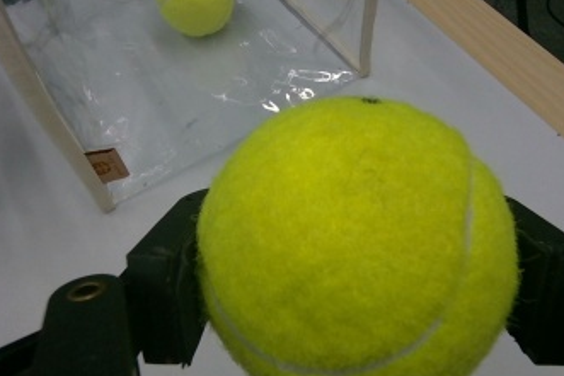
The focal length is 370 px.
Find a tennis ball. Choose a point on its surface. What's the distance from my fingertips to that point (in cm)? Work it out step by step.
Where the fingertips would meet: pixel (342, 211), depth ≈ 11.2 cm
Tennis ball: pixel (356, 271), depth ≈ 5.6 cm
Forward = object depth - fingertip depth = 5.6 - 11.2 = -5.6 cm
Right of the fingertips ≈ -0.2 cm
Down from the fingertips ≈ 0.6 cm
Straight-line distance = √(forward² + right² + down²) = √((-5.6)² + (-0.2)² + 0.6²) = 5.6 cm
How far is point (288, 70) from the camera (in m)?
0.340
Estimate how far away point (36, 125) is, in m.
0.305
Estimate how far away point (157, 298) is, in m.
0.068
